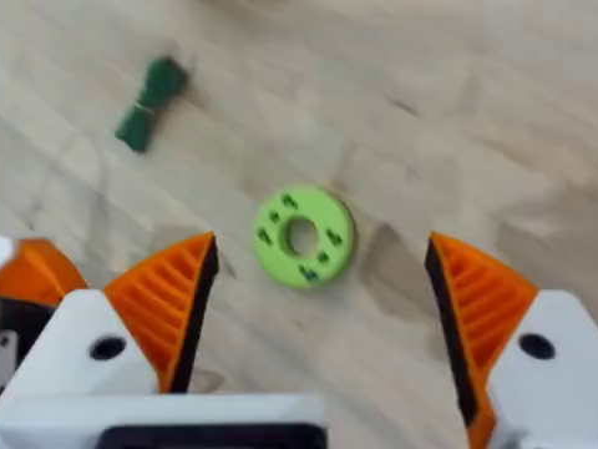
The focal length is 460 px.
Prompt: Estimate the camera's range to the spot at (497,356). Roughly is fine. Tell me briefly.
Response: About 4 inches.

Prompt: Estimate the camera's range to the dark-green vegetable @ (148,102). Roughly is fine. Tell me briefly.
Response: About 17 inches.

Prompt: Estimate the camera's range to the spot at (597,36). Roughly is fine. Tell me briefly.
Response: About 12 inches.

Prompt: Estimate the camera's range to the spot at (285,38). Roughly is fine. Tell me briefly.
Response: About 16 inches.

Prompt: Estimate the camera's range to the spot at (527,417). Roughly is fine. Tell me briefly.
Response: About 4 inches.

